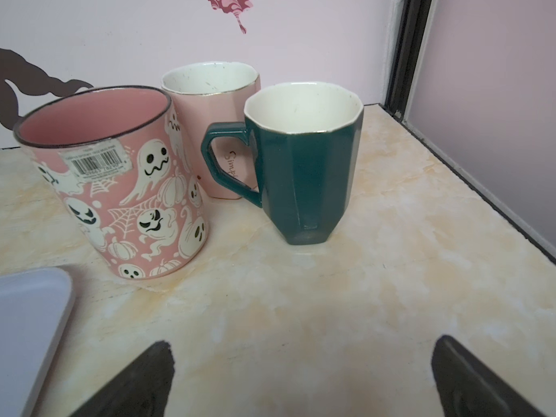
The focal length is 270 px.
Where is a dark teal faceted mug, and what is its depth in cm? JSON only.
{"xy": [303, 145], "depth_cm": 17.8}
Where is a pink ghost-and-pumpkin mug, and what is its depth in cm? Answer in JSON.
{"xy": [99, 140], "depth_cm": 15.2}
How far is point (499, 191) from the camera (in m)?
0.35
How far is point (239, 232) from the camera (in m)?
0.26
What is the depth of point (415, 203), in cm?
29.1
